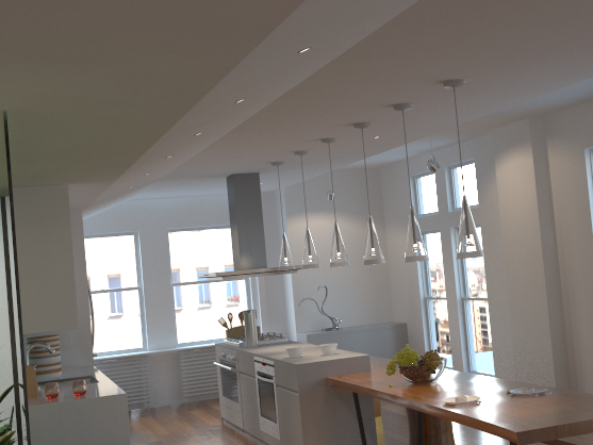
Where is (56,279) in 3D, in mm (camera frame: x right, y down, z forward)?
(-1608, 383, 6488)

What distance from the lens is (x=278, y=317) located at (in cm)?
1209

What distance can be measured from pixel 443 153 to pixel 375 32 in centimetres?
655

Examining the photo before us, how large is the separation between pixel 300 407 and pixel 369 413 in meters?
0.56

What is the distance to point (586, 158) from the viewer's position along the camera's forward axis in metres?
7.81

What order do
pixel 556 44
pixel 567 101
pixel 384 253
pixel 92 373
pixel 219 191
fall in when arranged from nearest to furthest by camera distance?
pixel 556 44
pixel 567 101
pixel 92 373
pixel 219 191
pixel 384 253

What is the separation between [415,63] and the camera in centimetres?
463

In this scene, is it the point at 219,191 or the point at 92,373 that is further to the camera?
the point at 219,191

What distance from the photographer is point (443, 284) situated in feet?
35.6

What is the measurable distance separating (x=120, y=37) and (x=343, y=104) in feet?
10.3

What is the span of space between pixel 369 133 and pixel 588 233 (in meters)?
2.16

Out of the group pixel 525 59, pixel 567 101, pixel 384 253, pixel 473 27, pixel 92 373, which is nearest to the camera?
pixel 473 27

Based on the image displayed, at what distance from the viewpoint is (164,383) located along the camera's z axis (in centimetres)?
1171

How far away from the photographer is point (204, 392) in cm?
1174

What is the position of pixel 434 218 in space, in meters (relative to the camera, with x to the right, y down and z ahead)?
(1.58, -0.04, 10.68)

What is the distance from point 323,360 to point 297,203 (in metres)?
4.71

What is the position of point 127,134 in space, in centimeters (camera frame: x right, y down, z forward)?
(-79, -41, 450)

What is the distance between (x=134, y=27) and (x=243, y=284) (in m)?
9.70

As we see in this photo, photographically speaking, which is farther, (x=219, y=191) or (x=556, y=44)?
(x=219, y=191)

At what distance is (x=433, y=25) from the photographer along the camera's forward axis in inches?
153

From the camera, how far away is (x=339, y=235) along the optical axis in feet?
23.7

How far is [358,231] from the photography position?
39.4 ft
